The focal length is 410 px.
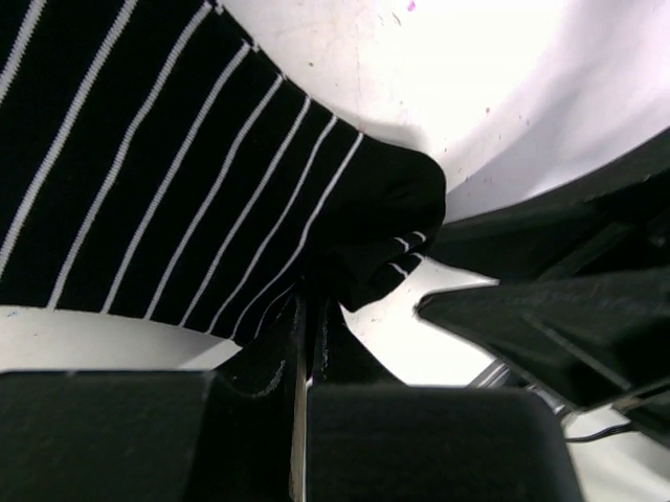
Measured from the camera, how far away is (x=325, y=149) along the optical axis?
0.12 meters

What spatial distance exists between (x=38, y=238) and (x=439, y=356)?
0.23m

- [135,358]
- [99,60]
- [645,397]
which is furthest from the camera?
[645,397]

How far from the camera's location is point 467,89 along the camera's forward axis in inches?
6.29

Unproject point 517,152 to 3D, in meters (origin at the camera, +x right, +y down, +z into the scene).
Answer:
(0.094, -0.052, 0.207)

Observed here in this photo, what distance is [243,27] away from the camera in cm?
9.7

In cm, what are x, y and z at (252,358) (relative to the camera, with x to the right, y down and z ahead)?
(-1.7, 2.2, 8.6)

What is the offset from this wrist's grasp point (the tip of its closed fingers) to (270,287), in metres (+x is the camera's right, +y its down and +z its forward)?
(-0.015, -0.007, -0.014)

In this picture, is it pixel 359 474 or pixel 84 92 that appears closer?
pixel 359 474

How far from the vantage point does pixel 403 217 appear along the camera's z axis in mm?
148

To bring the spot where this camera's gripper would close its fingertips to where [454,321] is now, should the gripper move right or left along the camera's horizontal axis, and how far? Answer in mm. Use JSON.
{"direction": "right", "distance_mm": 49}

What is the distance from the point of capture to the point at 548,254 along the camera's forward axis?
17.4 centimetres

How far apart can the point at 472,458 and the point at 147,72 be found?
0.09 m

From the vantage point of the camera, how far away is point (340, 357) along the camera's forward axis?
87 millimetres

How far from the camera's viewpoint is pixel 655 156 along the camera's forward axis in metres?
0.15

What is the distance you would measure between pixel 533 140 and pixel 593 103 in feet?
0.20

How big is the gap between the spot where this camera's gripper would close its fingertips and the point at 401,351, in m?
0.10

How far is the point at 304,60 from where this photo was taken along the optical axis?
111 millimetres

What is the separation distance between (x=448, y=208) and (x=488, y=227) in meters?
0.03

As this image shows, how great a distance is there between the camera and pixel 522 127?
199 millimetres

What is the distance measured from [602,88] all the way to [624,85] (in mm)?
31

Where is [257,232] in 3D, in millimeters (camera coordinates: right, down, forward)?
(-23, -6, 123)

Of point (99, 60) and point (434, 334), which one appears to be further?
point (434, 334)

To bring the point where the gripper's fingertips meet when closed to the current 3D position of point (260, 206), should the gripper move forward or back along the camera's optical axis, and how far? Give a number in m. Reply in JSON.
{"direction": "back", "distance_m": 0.030}

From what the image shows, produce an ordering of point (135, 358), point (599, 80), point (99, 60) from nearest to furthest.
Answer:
1. point (99, 60)
2. point (135, 358)
3. point (599, 80)

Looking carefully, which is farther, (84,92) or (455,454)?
(84,92)

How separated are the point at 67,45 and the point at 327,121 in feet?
0.21
